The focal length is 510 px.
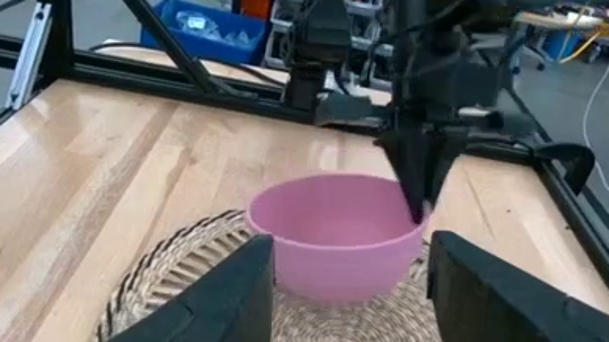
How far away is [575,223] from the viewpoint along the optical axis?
2.091 ft

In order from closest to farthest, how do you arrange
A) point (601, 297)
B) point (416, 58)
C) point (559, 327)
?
point (559, 327)
point (416, 58)
point (601, 297)

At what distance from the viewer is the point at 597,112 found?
11.372ft

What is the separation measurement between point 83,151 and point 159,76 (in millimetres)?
209

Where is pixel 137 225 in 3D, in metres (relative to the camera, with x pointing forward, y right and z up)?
(0.505, -0.167, -0.054)

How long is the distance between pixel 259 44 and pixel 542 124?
1.748 meters

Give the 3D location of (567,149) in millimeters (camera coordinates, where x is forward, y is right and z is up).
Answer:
(748, 387, 31)

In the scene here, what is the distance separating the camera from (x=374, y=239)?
0.477 metres

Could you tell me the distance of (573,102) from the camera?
3430mm

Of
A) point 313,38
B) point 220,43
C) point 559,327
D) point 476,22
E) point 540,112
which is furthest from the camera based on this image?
point 540,112

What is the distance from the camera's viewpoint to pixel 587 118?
3.335 metres

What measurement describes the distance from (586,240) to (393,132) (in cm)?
34.3

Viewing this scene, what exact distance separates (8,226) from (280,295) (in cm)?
26.3

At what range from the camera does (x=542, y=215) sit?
0.657 metres

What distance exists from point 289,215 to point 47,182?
26.8 centimetres

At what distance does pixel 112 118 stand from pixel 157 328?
656 mm

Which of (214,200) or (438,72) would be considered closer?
(438,72)

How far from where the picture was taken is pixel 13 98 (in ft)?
2.136

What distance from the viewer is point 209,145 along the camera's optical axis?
65.6 cm

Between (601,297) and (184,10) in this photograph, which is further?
(184,10)

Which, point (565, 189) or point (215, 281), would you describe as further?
point (565, 189)

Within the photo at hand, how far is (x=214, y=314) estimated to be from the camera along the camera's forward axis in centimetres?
6.9

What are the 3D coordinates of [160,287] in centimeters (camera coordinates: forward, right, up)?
(43.9, -12.5, -10.1)
